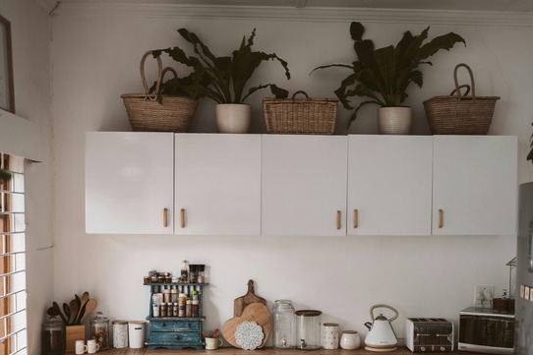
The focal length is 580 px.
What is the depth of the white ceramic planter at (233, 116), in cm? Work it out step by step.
Opposite edges: (215, 117), (250, 117)
Real size: about 20.9 cm
Size in pixels = 250 - 215 = 35 px
Depth = focal length * real size / size in pixels = 580 * 20.9 / 35 = 346.3 cm
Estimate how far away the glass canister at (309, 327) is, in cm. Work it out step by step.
Opposite edges: (308, 309), (308, 349)
Real size: about 25.3 cm
Size in pixels = 349 - 309 = 40 px
Depth = focal length * real size / size in pixels = 580 * 25.3 / 40 = 366.9 cm
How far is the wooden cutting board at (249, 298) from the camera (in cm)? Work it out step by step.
Opposite edges: (232, 315), (266, 301)
Real size: about 23.1 cm
Size in pixels = sqrt((266 - 232)^2 + (315 - 301)^2) = 37 px
Depth = focal length * real size / size in pixels = 580 * 23.1 / 37 = 362.1 cm
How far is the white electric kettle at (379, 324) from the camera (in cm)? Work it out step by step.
Opposite edges: (381, 303), (381, 351)
Real size: about 29.4 cm
Size in pixels = 351 - 303 = 48 px
Depth = focal length * real size / size in pixels = 580 * 29.4 / 48 = 355.2 cm
